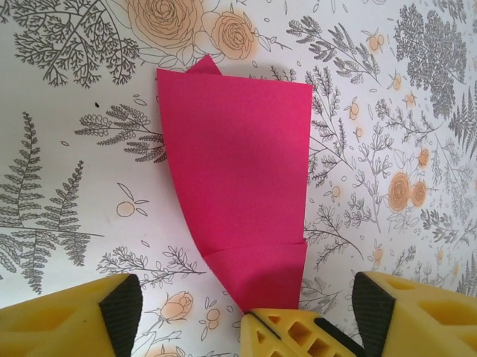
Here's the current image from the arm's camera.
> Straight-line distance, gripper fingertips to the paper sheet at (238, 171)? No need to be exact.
9 centimetres
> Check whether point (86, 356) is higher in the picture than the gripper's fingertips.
no
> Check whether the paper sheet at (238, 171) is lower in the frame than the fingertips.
no
